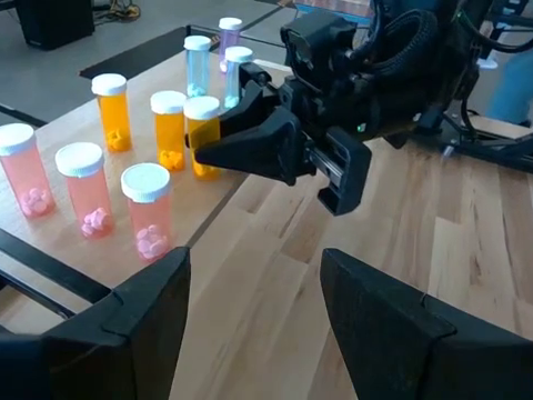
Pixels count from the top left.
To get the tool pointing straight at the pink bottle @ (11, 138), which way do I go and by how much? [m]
left: 0.143 m, up: 0.018 m

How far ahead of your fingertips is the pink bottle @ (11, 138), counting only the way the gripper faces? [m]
about 0.120 m

